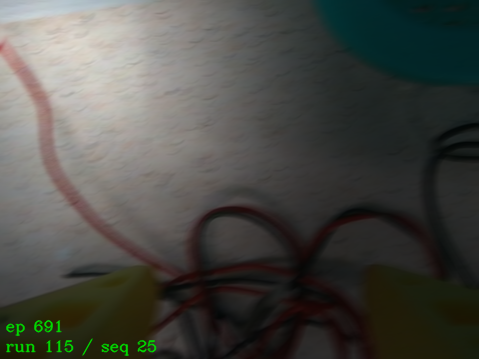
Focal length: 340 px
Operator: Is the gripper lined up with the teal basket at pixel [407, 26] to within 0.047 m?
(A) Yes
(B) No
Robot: B
